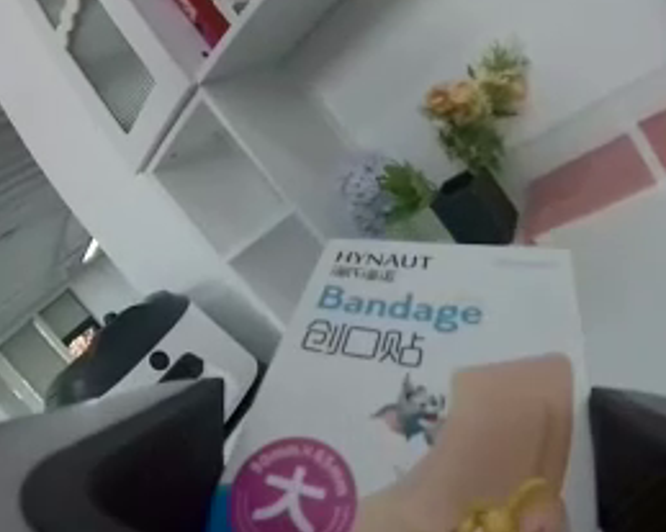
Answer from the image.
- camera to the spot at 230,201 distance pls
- I'd estimate 0.886 m.
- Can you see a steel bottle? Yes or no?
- no
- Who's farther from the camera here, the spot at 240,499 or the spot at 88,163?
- It would be the spot at 88,163.
